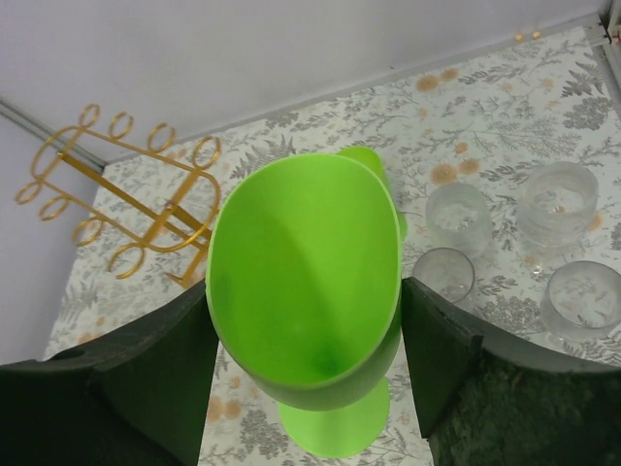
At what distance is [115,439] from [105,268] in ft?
2.952

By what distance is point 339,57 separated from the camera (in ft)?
2.380

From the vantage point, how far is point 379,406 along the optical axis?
0.244 m

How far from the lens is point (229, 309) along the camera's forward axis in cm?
14.2

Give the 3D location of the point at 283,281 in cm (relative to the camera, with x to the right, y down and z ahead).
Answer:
(-1.5, 2.1, 18.6)

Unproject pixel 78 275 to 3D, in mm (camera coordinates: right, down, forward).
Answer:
(-554, 89, 884)

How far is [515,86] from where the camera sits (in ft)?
2.027

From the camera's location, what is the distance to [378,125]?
70.0 centimetres

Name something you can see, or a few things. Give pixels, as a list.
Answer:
- thin golden-orange wire rack [136,195]
- bright green plastic wine glass [300,262]

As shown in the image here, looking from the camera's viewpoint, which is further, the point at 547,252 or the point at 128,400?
the point at 547,252

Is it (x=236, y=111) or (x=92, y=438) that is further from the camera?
(x=236, y=111)

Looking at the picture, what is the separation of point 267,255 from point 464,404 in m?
0.111

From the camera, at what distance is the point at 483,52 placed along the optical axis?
675mm

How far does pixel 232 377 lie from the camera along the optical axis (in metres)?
0.613

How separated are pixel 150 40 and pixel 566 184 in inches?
28.17

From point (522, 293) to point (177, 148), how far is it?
0.804 m

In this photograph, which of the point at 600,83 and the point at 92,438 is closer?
the point at 92,438

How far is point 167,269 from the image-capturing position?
0.772 m
